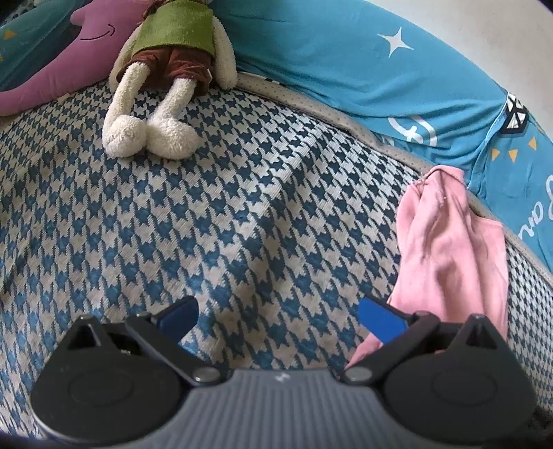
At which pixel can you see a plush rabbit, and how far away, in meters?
(166, 86), 0.233 meters

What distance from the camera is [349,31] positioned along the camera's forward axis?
9.83 inches

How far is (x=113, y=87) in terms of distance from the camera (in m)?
0.241

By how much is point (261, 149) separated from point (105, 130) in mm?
162

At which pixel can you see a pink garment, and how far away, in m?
(449,249), 0.208 m

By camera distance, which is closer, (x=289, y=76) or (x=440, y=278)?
(x=440, y=278)

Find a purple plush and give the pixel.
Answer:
(52, 69)

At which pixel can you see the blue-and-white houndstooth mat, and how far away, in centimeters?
(242, 207), 21.4 centimeters

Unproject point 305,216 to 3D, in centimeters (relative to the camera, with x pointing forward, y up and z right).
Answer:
(22.5, 1.9, 2.0)

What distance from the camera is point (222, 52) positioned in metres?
0.259

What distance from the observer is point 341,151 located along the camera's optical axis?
278 mm

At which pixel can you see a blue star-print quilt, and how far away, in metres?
(346, 69), 0.282 metres

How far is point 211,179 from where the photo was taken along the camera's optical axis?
0.224 meters

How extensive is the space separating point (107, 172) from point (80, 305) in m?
0.127

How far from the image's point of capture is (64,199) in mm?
174

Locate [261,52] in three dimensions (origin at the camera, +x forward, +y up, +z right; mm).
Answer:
(298, 264, -29)

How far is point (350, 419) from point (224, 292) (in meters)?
0.136

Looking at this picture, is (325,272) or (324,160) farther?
(324,160)

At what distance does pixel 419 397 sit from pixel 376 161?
0.934 feet

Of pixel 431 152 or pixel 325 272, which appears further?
pixel 431 152

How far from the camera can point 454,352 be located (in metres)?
0.060

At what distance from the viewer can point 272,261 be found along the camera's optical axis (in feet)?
0.643
